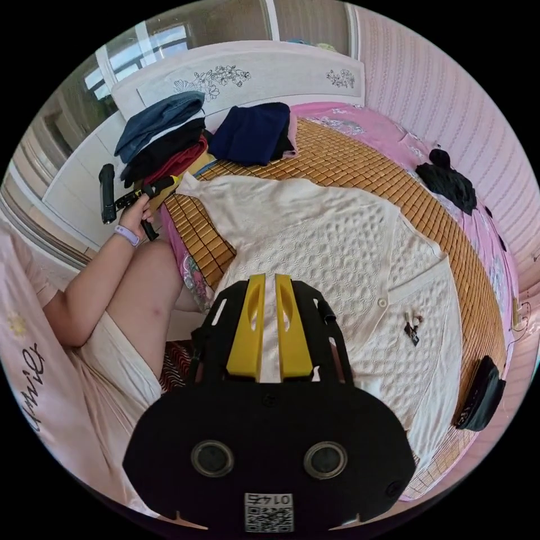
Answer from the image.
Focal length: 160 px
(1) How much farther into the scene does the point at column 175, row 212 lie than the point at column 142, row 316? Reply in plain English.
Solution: It's 13.3 centimeters deeper.
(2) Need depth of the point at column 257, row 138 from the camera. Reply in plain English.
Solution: The camera is 36.4 centimeters from the point at column 257, row 138.
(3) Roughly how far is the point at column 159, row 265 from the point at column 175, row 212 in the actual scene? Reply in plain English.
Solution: About 17.3 centimeters, straight-line.
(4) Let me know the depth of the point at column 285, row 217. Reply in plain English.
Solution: The depth is 33.5 centimeters.
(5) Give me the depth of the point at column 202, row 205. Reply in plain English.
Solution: It's roughly 39.0 centimeters from the lens.
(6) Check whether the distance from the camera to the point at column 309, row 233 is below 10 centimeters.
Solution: no
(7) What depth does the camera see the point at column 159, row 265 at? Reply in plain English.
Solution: That's 32.7 centimeters.
